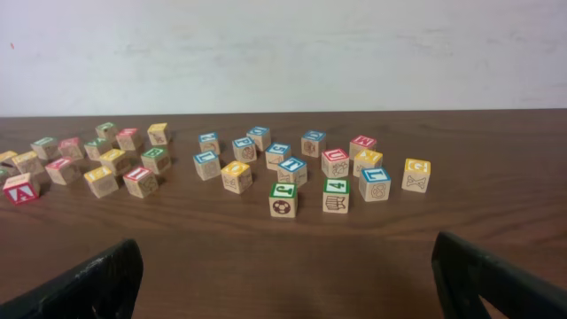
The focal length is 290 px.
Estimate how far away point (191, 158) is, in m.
0.486
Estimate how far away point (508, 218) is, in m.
0.322
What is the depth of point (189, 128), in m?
0.590
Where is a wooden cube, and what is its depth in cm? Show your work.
Location: (284, 190)
Edge pixels: (283, 182), (283, 216)
Size in the image = 216 - 182 = 34 px
Actual size ≈ 4.1 cm
Depth = focal length · actual size / size in the image = 290 · 4.1 / 34 = 35.0 cm
